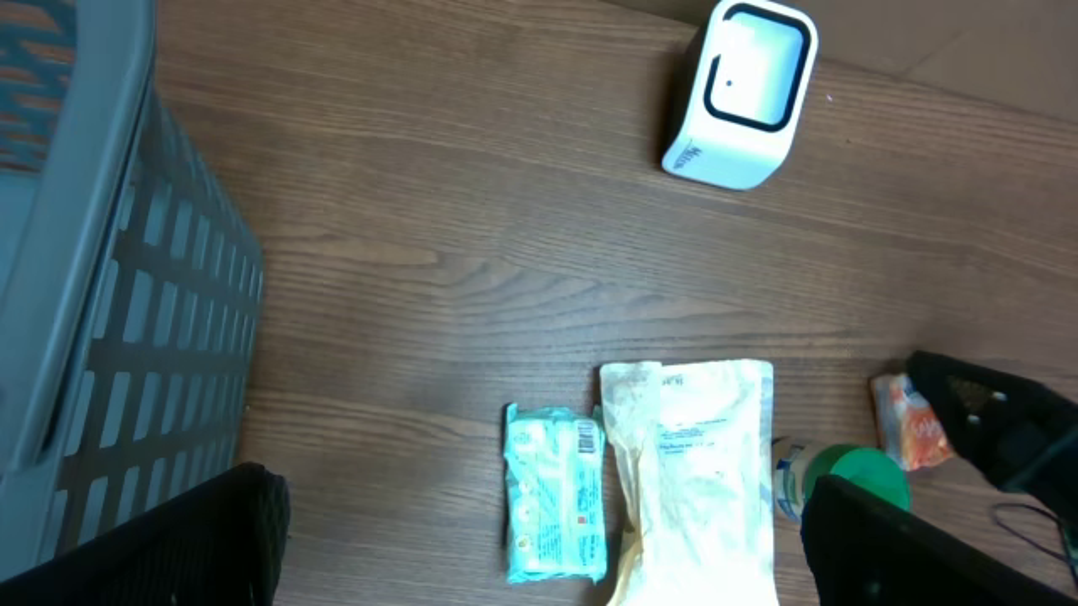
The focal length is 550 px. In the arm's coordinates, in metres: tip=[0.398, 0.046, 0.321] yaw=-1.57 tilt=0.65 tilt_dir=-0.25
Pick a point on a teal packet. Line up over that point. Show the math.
Teal packet: at (556, 438)
Going straight down, the gripper lands at: (458, 419)
Gap right in the image ≈ 0.071 m
Gap up in the image ≈ -0.013 m
Image right, in the arm's axes = (cos(yaw), sin(yaw)) = (cos(-1.57), sin(-1.57)) = (0.001, -1.000)
Image up, in the arm's axes = (-sin(yaw), cos(yaw)) = (1.000, 0.001)
Move = gap right × image right + gap up × image up = 0.071 × (0.001, -1.000) + (-0.013) × (1.000, 0.001) = (-0.013, -0.071) m
Target = tip + move = (0.398, 0.046) + (-0.013, -0.071) = (0.385, -0.025) m
Length of the move = √((-0.013)² + (-0.071)²) = 0.072 m
Lined up to begin with (within 0.02 m)? 0.072 ≥ 0.02, so no
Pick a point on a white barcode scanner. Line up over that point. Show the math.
White barcode scanner: at (750, 56)
Going straight down, the gripper lands at: (458, 419)
Gap right in the image ≈ 0.207 m
Gap up in the image ≈ 0.274 m
Image right, in the arm's axes = (cos(yaw), sin(yaw)) = (cos(-1.57), sin(-1.57)) = (0.001, -1.000)
Image up, in the arm's axes = (-sin(yaw), cos(yaw)) = (1.000, 0.001)
Move = gap right × image right + gap up × image up = 0.207 × (0.001, -1.000) + 0.274 × (1.000, 0.001) = (0.274, -0.207) m
Target = tip + move = (0.398, 0.046) + (0.274, -0.207) = (0.672, -0.161) m
Length of the move = √(0.274² + (-0.207)²) = 0.343 m
Lined up to begin with (within 0.02 m)? 0.343 ≥ 0.02, so no
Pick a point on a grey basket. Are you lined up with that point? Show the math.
Grey basket: at (132, 255)
Going straight down, the gripper lands at: (458, 419)
Gap right in the image ≈ -0.121 m
Gap up in the image ≈ 0.063 m
Image right, in the arm's axes = (cos(yaw), sin(yaw)) = (cos(-1.57), sin(-1.57)) = (0.001, -1.000)
Image up, in the arm's axes = (-sin(yaw), cos(yaw)) = (1.000, 0.001)
Move = gap right × image right + gap up × image up = -0.121 × (0.001, -1.000) + 0.063 × (1.000, 0.001) = (0.063, 0.121) m
Target = tip + move = (0.398, 0.046) + (0.063, 0.121) = (0.461, 0.167) m
Length of the move = √(0.063² + 0.121²) = 0.136 m
Lined up (within 0.02 m)? 0.136 ≥ 0.02, so no
